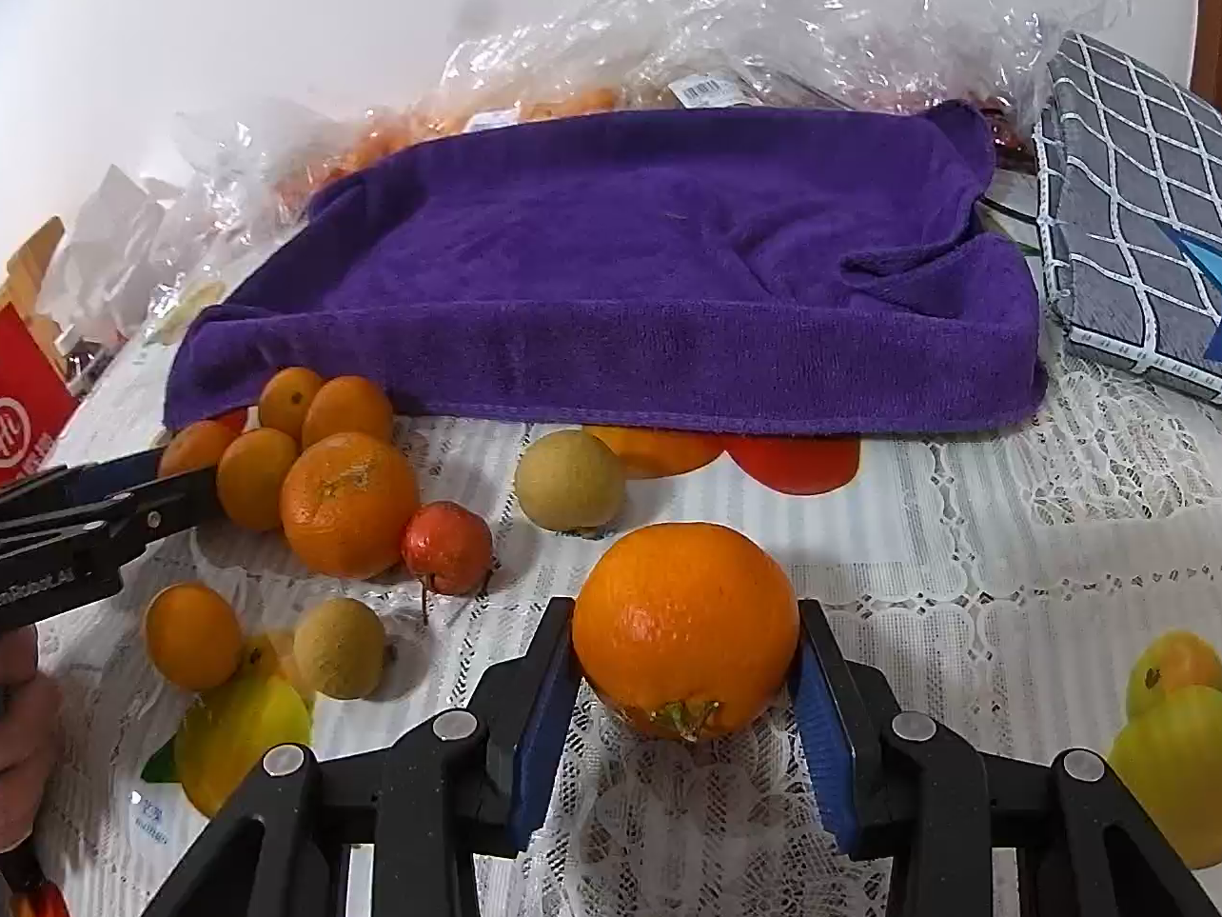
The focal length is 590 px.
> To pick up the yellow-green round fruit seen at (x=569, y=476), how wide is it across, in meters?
0.028 m.
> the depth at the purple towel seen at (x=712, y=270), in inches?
8.8 in.
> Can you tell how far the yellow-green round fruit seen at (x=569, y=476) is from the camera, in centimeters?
14.2 cm.
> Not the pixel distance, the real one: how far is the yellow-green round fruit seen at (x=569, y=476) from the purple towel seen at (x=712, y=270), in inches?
4.7 in.
